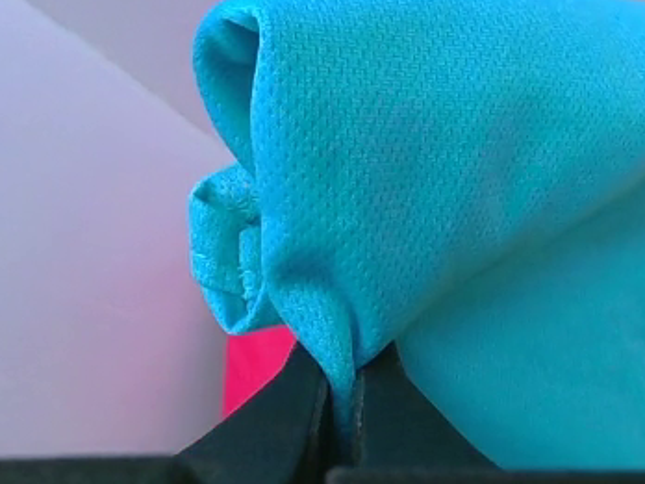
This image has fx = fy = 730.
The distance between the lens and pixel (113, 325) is 0.47 metres.
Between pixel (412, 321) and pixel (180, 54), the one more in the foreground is pixel (412, 321).
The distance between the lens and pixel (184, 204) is 0.53 metres.
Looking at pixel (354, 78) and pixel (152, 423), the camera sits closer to pixel (354, 78).
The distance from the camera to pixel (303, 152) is 0.10 metres.
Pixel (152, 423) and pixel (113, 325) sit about 0.07 metres from each other.
